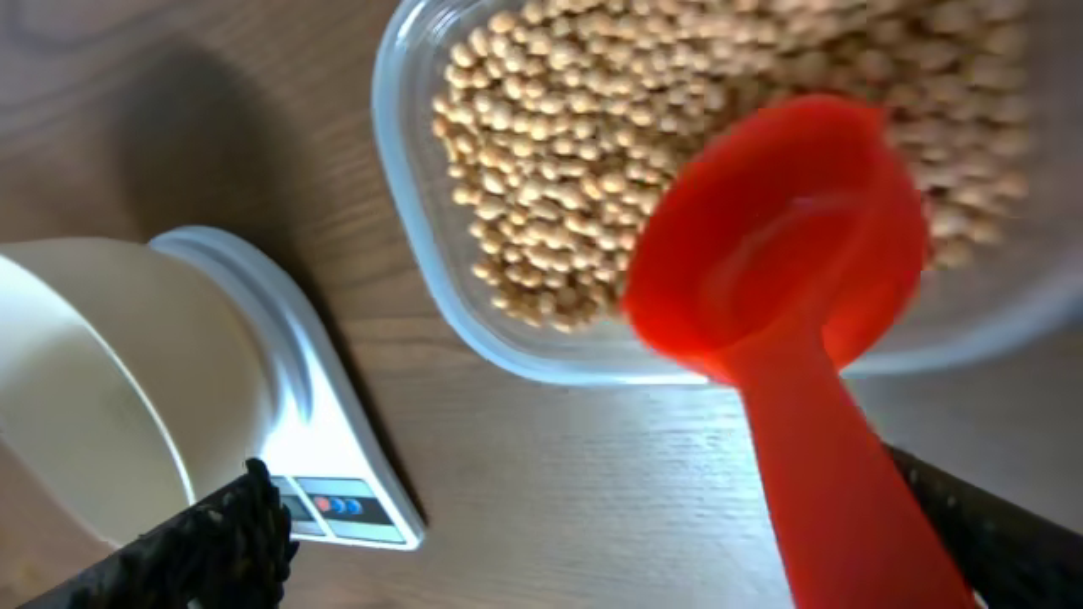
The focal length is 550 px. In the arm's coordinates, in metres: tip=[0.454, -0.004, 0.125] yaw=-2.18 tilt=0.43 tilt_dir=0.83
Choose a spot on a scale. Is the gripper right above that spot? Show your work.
Scale: pixel (322, 422)
Where the gripper would land: (642, 342)
Gap right in the picture ~ -0.186 m
Gap up in the picture ~ -0.106 m
Picture right, in the arm's axes = (cos(yaw), sin(yaw)) = (cos(-2.18), sin(-2.18)) = (-0.572, -0.820)
Picture up, in the arm's axes = (-sin(yaw), cos(yaw)) = (0.820, -0.572)
Move = gap right * picture right + gap up * picture up = -0.186 * (-0.572, -0.820) + (-0.106) * (0.820, -0.572) = (0.019, 0.213) m
Target = tip + move = (0.454, -0.004) + (0.019, 0.213) = (0.473, 0.209) m
Distance to move = sqrt(0.019**2 + 0.213**2) = 0.214 m
Lined up (within 0.02 m)? 0.214 >= 0.02, so no
